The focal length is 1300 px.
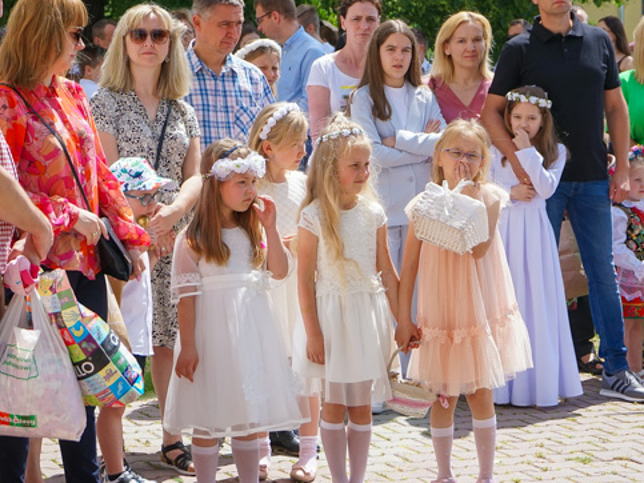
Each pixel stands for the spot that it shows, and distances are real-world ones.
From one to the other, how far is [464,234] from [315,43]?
164 inches

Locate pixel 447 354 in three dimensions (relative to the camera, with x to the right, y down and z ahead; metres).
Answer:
(0.57, 0.51, 5.93)

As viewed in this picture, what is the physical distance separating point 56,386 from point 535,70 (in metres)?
4.53

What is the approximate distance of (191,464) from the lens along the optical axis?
6422 millimetres

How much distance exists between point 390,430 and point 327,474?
993 millimetres

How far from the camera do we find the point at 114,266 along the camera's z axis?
496 cm

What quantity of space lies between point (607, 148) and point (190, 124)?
3.79m

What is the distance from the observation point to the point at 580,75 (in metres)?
8.11

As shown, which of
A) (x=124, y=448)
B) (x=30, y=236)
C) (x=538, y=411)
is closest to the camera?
(x=30, y=236)

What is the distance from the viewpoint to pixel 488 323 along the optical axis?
6.08 m

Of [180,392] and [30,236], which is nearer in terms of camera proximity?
[30,236]

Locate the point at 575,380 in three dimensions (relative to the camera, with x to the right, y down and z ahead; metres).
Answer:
(1.55, 0.85, 7.99)

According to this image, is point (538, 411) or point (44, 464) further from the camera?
point (538, 411)

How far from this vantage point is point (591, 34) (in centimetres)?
823

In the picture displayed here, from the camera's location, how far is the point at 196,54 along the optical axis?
6913 mm

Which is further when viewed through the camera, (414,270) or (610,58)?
(610,58)

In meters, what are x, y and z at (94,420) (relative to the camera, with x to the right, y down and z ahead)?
(-0.89, 0.70, 5.08)

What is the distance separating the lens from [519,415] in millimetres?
7683

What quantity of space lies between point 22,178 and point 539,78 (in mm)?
4180

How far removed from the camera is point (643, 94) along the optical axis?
28.9 ft

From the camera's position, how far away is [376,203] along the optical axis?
5.93m

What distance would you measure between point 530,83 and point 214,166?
10.5 ft

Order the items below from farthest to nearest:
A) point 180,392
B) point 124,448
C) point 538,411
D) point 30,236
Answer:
point 538,411, point 124,448, point 180,392, point 30,236
